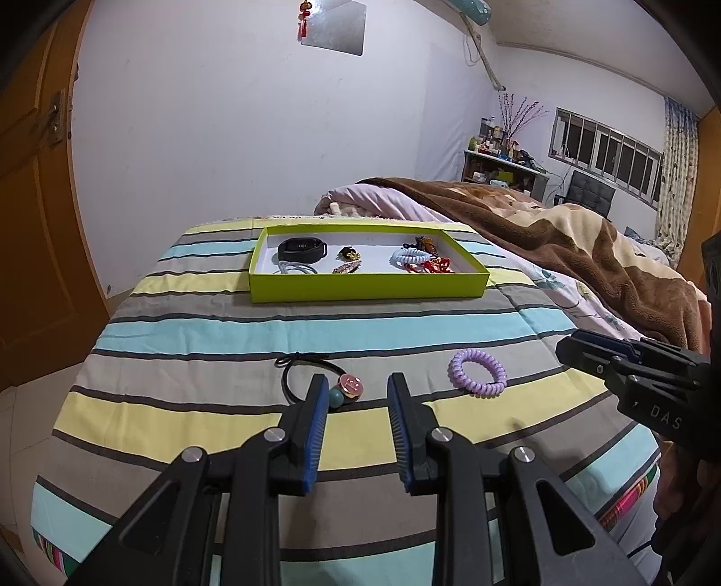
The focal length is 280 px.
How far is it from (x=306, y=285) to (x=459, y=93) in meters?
2.418

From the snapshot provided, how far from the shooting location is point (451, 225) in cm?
54.3

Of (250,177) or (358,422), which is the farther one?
(250,177)

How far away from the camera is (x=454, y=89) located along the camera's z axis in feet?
5.266

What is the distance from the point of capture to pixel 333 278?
0.897 feet

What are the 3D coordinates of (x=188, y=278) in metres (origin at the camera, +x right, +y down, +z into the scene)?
(-0.214, -0.040, 0.305)

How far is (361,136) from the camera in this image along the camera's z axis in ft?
4.599

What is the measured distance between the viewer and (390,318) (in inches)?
10.90

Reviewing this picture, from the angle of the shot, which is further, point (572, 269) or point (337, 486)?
point (572, 269)

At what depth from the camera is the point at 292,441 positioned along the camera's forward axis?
0.076 m

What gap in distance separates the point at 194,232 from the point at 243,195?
89.4 centimetres

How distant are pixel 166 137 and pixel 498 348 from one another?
1331mm

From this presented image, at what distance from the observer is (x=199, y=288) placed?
29.1cm

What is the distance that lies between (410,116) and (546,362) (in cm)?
187.9

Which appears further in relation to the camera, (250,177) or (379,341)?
(250,177)

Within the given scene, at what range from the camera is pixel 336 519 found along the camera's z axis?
0.402ft

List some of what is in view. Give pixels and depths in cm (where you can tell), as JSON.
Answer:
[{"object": "striped bedspread", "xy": [316, 329], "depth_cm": 25.4}, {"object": "cluttered shelf", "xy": [500, 153], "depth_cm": 203.1}, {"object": "barred window", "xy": [604, 149]}, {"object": "brown blanket", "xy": [563, 244], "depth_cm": 63.6}]

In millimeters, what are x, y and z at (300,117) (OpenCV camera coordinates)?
(-279, -965, 1131)
